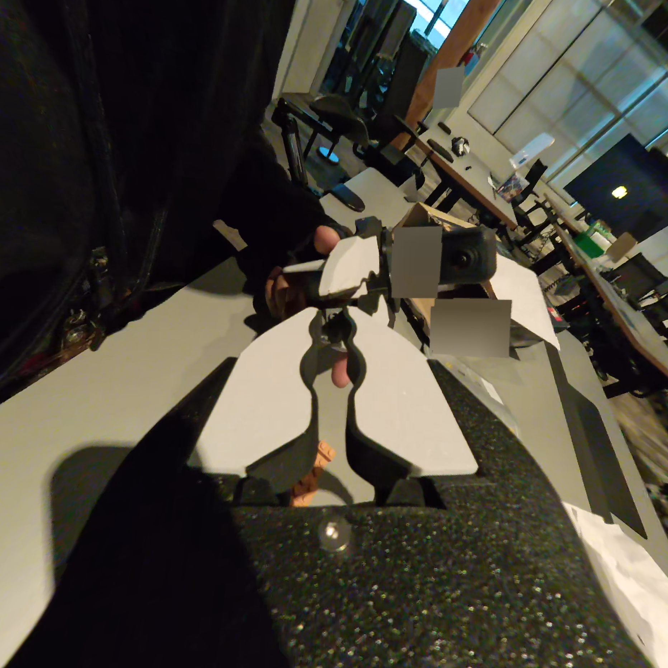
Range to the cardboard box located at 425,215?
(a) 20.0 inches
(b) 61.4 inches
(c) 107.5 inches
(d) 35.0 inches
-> (a) 20.0 inches
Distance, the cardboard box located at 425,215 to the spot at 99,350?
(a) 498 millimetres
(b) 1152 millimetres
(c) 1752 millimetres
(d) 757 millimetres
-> (a) 498 millimetres
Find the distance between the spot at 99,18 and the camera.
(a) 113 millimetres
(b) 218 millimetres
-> (a) 113 millimetres
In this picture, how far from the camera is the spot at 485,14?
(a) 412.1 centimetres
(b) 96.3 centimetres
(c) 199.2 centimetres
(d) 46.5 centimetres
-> (c) 199.2 centimetres
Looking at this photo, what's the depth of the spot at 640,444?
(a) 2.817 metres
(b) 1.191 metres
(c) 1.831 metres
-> (a) 2.817 metres
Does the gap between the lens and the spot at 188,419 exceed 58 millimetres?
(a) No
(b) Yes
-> (b) Yes
